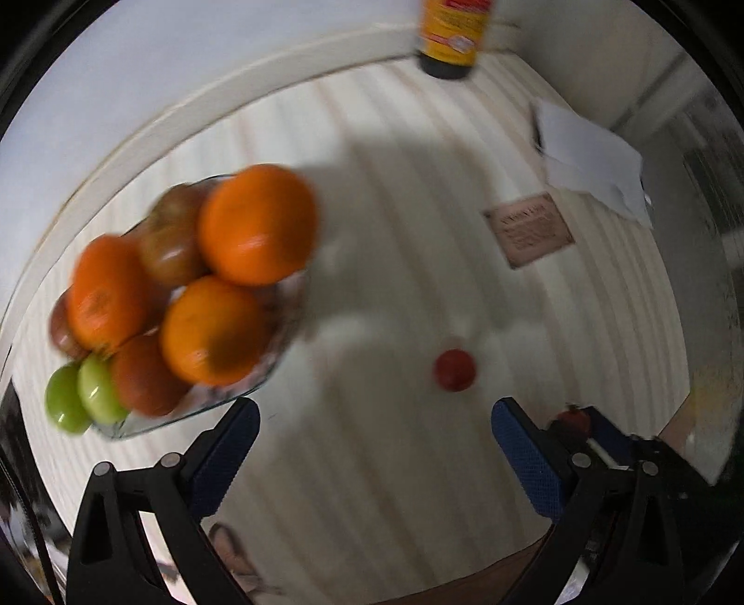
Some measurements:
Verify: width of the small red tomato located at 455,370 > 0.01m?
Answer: Yes
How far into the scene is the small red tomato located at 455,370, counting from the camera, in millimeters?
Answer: Roughly 156mm from the viewpoint.
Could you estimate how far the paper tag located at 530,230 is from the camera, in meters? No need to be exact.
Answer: That's 0.18m.
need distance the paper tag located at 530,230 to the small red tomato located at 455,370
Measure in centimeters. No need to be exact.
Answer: They're about 12cm apart.
